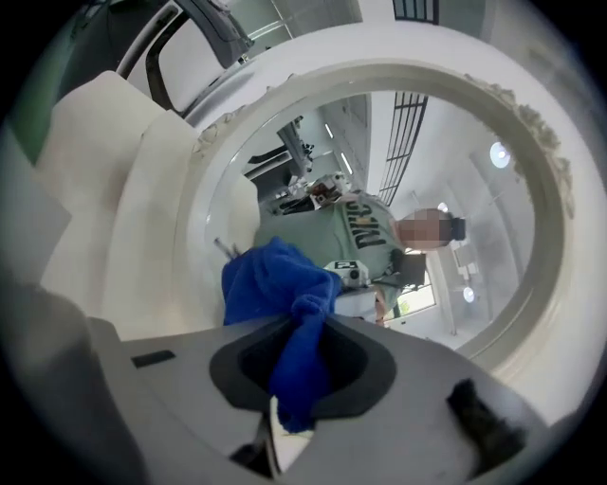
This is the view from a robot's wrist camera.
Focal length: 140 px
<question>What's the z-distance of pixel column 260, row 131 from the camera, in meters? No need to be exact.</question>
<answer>0.23 m</answer>
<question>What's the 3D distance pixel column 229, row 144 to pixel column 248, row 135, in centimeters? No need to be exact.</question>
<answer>4 cm</answer>
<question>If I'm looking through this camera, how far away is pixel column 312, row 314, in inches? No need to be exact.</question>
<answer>4 in</answer>
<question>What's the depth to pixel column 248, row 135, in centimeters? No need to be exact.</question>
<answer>22 cm</answer>
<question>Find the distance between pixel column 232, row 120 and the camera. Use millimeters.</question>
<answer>199 mm</answer>
